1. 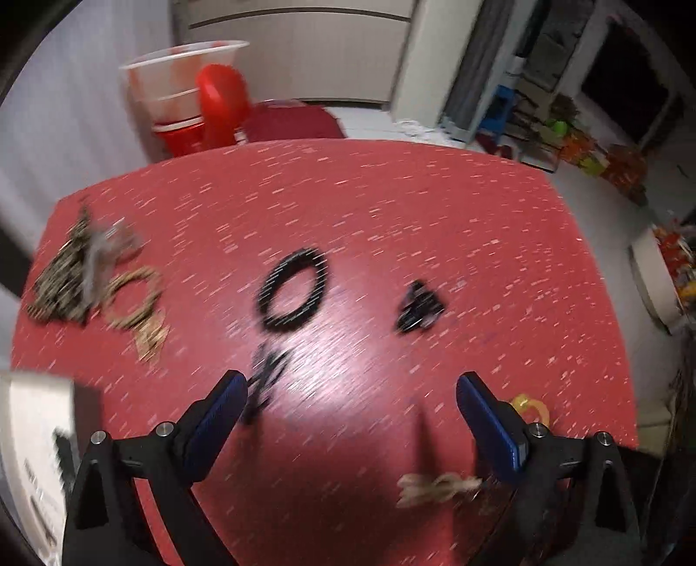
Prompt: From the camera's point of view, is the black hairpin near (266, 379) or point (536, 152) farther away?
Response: point (536, 152)

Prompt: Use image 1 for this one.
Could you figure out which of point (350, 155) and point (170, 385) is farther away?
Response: point (350, 155)

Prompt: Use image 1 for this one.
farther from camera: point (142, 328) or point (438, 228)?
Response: point (438, 228)

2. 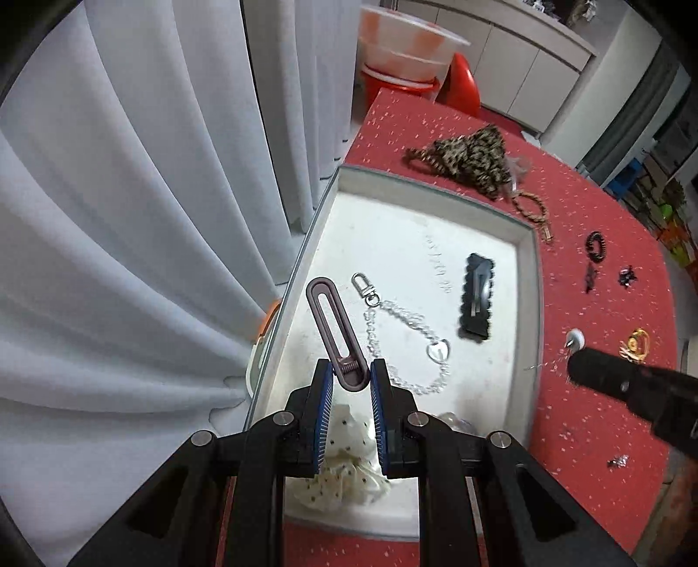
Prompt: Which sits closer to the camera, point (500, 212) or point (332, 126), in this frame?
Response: point (500, 212)

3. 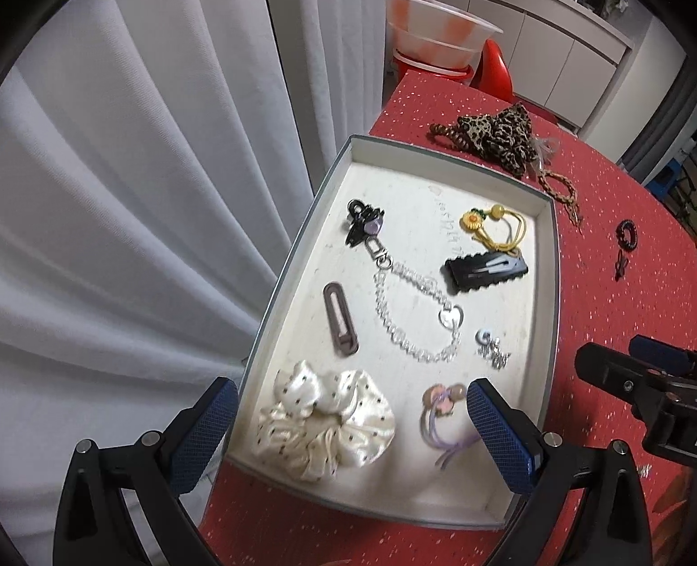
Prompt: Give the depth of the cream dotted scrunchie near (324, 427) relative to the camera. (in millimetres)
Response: 167

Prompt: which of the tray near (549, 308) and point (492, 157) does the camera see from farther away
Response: point (492, 157)

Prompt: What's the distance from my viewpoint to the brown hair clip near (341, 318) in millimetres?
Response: 209

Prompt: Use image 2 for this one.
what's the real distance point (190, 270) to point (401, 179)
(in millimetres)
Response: 282

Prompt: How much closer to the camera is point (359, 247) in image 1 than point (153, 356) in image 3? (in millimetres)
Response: 94

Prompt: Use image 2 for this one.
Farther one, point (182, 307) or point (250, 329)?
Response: point (250, 329)

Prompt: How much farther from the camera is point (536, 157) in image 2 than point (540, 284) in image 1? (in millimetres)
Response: 113

